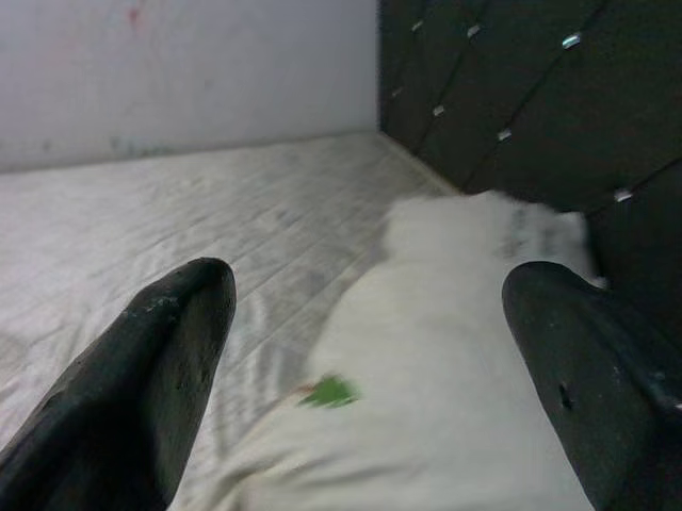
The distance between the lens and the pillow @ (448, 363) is 0.369 m.
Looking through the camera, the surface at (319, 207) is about 0.992 m away.
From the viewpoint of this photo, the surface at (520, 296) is 0.099 m away.
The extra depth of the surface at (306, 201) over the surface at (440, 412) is 0.679 m.
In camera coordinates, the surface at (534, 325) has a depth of 0.091 m.
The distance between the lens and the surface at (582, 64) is 0.620 m.
